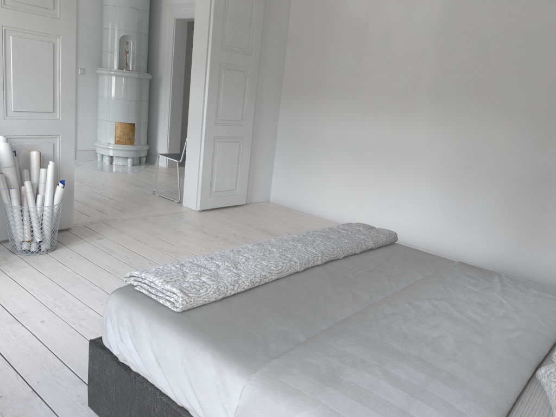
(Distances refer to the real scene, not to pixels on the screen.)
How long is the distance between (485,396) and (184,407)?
0.83 meters

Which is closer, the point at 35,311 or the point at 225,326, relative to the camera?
the point at 225,326

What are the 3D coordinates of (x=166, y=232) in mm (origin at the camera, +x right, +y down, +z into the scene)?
(-959, 217, 4139)

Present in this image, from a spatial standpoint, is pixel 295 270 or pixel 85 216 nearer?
pixel 295 270

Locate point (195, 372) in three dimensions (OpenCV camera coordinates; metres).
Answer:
(-0.23, 0.47, 1.35)

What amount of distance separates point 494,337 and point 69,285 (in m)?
2.39

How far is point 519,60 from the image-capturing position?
3847 mm

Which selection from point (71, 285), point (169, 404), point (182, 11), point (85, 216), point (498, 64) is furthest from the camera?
point (182, 11)

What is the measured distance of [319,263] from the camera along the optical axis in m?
2.02

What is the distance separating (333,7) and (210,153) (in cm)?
196

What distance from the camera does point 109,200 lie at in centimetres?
501

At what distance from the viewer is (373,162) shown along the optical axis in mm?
4808

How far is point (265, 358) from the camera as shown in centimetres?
133

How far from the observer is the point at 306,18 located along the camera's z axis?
5.17 m

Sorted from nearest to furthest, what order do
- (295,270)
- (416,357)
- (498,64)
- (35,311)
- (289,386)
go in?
(289,386) < (416,357) < (295,270) < (35,311) < (498,64)

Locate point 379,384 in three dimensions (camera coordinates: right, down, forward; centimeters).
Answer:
(25, 44, 121)

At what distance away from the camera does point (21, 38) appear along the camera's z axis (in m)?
3.26

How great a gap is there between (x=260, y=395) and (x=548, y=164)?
3.47 metres

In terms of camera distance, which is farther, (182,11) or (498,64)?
(182,11)

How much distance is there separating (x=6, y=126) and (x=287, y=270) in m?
2.51

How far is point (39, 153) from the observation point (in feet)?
11.3

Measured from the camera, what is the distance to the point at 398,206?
4.68 meters

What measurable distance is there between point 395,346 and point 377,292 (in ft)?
1.66
